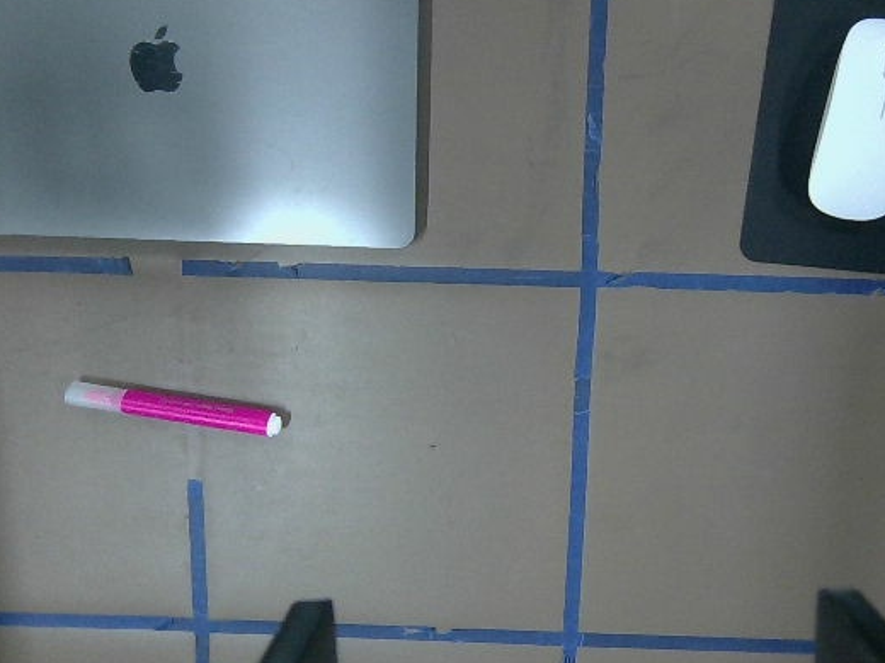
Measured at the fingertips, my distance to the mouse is 15.1 inches.
